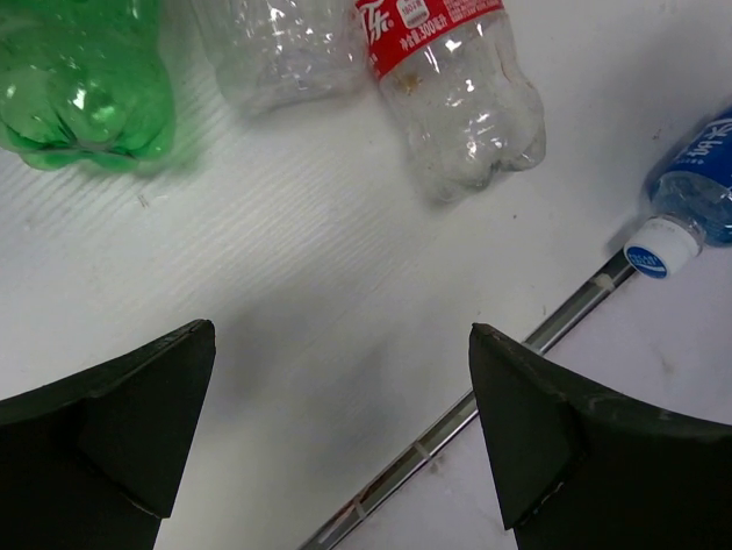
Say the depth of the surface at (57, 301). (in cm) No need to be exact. About 21 cm.
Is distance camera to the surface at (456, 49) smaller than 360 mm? Yes.
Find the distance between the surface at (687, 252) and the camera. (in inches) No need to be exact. About 10 in.
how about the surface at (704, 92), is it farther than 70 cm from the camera No.
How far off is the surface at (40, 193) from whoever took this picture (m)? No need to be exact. About 0.20 m.
